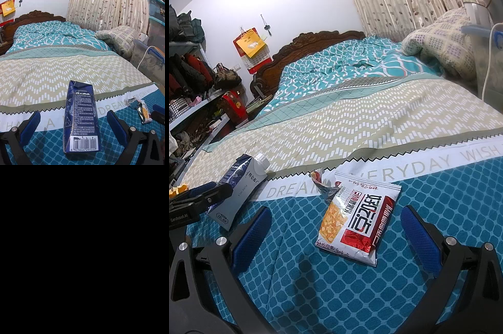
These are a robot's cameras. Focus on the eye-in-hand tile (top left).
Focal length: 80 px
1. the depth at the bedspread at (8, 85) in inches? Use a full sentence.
Relative to the camera, the bedspread at (8, 85) sits at a depth of 7.3 inches.
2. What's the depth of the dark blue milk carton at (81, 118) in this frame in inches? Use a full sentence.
The range from the camera to the dark blue milk carton at (81, 118) is 4.0 inches.
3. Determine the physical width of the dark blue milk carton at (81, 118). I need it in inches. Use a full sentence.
A gripper closing on the dark blue milk carton at (81, 118) needs an opening of about 1.8 inches.
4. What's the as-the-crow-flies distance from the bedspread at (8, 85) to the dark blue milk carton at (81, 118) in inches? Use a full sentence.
The segment joining the bedspread at (8, 85) and the dark blue milk carton at (81, 118) has a length of 8.8 inches.
